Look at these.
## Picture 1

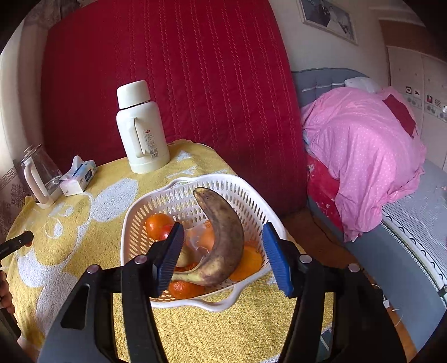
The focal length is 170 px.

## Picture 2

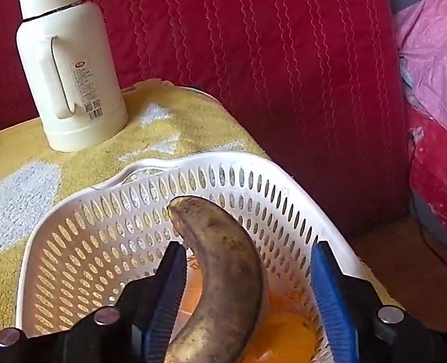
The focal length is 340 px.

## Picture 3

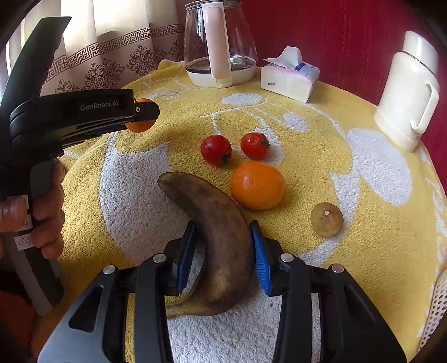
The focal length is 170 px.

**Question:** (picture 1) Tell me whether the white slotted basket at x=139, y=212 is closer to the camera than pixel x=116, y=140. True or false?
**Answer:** True

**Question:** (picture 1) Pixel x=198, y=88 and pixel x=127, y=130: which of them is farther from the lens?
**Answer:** Pixel x=198, y=88

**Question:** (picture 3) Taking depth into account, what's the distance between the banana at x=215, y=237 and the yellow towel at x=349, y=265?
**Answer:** 0.112 m

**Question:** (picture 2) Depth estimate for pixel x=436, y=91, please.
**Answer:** 0.946 m

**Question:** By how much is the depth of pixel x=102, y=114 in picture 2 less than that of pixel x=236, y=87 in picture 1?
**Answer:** 0.461 m

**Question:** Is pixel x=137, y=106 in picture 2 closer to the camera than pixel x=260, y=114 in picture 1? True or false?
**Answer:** True

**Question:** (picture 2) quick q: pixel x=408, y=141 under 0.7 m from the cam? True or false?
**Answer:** False

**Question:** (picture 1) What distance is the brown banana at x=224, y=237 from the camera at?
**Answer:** 0.160 m

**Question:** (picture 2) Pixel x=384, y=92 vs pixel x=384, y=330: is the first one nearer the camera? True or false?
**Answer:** False

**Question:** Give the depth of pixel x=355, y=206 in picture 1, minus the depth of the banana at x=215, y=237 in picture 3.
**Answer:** 0.607 m

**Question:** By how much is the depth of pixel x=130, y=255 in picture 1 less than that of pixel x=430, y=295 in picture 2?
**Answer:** 0.730 m

